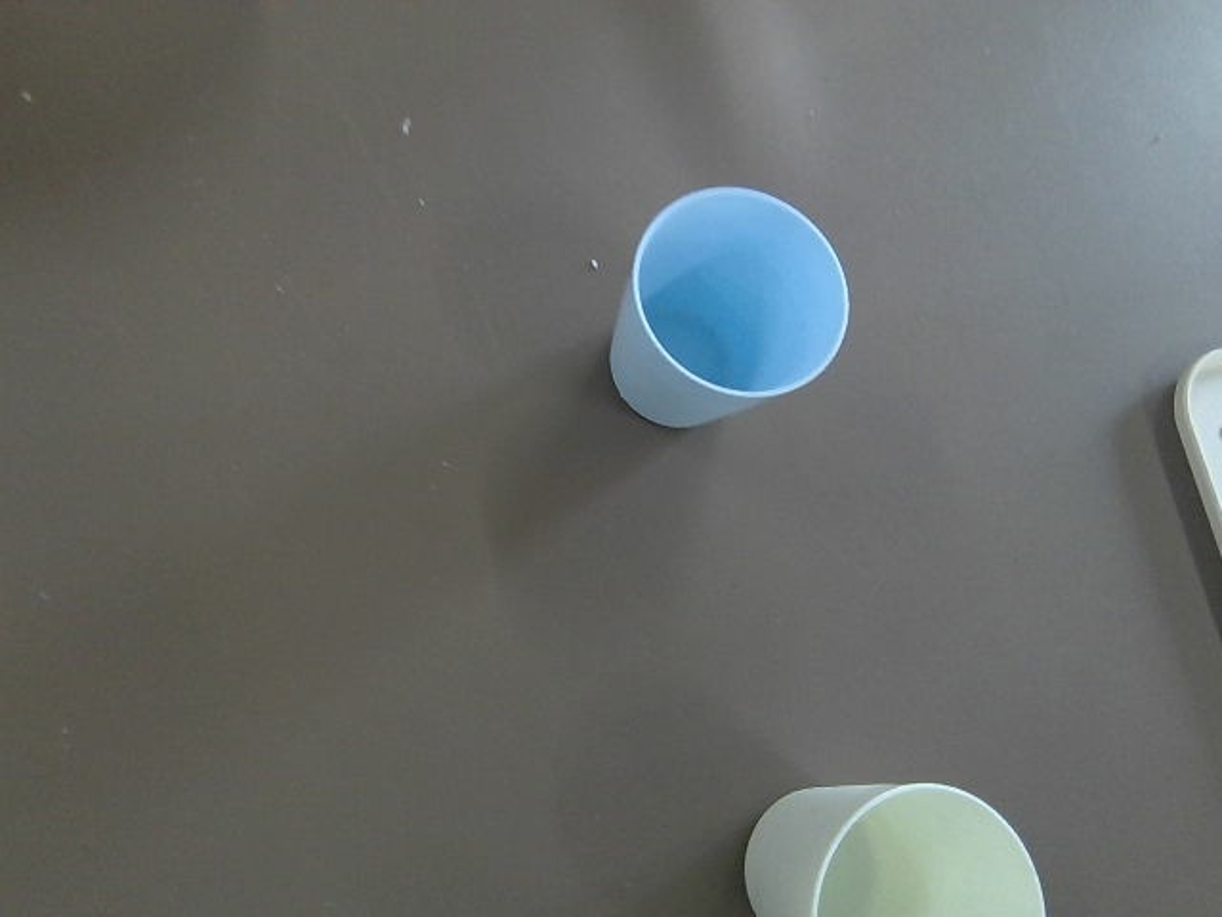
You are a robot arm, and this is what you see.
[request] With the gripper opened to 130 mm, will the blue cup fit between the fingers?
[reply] yes
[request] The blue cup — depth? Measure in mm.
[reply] Roughly 358 mm.
